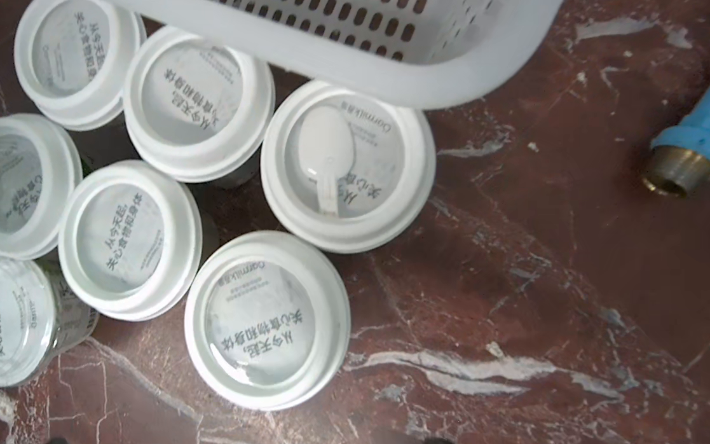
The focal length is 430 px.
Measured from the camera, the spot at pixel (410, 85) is 152 mm away.
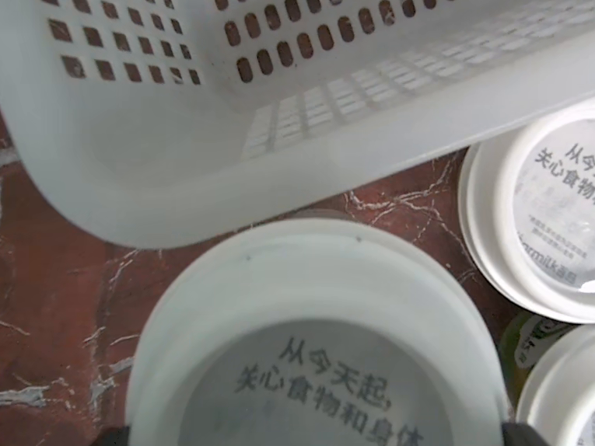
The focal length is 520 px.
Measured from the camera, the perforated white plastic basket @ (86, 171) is 137 mm away.
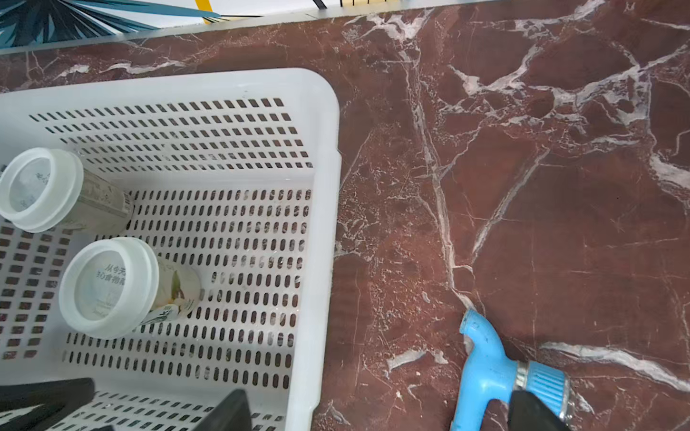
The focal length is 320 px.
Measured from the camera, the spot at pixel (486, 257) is 263 mm away.
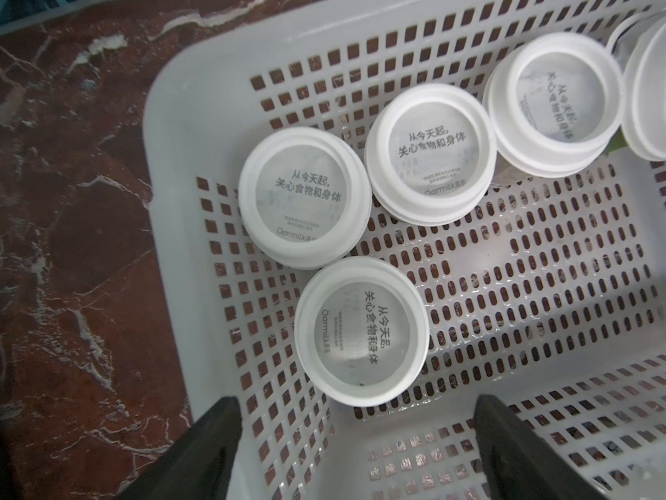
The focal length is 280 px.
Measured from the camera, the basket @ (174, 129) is 137 mm away.
